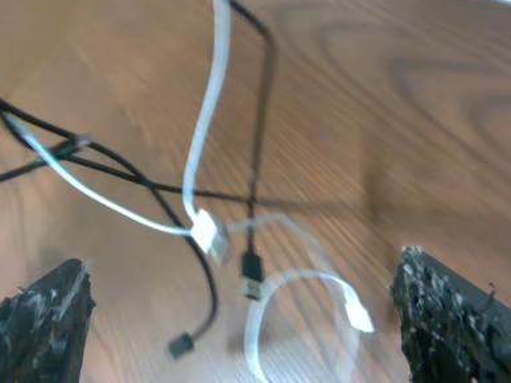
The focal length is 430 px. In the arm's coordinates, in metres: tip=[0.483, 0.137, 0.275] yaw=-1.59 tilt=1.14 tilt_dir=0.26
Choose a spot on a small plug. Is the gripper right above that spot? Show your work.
Small plug: at (251, 259)
Spot straight below the gripper: below the image
Gap right in the image: about -0.144 m
Gap up in the image: about 0.130 m
Image right, in the arm's axes = (cos(yaw), sin(yaw)) = (cos(-1.59), sin(-1.59)) = (-0.019, -1.000)
Image up, in the arm's axes = (-sin(yaw), cos(yaw)) = (1.000, -0.019)
Move = gap right * image right + gap up * image up = -0.144 * (-0.019, -1.000) + 0.130 * (1.000, -0.019) = (0.133, 0.142) m
New position = tip + move = (0.483, 0.137) + (0.133, 0.142) = (0.616, 0.279) m
Length of the move = sqrt(0.133^2 + 0.142^2) = 0.195 m
Lined up (within 0.02 m)? 0.195 >= 0.02, so no
